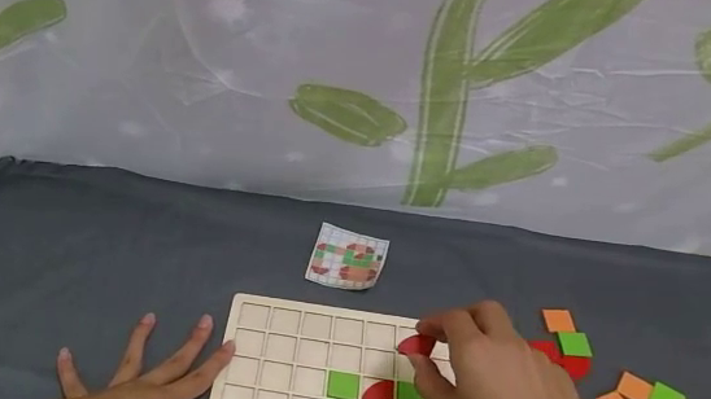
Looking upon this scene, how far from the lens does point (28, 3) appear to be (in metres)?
0.445

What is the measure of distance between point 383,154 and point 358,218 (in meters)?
0.106

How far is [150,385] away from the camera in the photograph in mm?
486

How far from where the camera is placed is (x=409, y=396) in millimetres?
562

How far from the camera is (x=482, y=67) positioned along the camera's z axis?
1.657 ft

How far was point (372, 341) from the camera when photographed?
0.592 m

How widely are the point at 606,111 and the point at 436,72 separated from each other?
148 millimetres

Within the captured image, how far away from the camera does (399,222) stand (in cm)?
69.2

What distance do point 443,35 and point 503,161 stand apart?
190mm

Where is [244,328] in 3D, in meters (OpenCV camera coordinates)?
(-0.102, 0.133, 0.577)

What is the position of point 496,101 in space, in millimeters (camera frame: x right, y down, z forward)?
(113, -90, 548)

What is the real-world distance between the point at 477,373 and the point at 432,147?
0.255m

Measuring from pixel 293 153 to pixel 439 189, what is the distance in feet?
0.509

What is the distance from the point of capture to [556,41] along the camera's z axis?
490 millimetres

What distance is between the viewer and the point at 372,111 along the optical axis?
544 millimetres

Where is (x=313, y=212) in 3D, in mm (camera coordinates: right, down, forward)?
(-47, 15, 691)

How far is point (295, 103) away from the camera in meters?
0.523
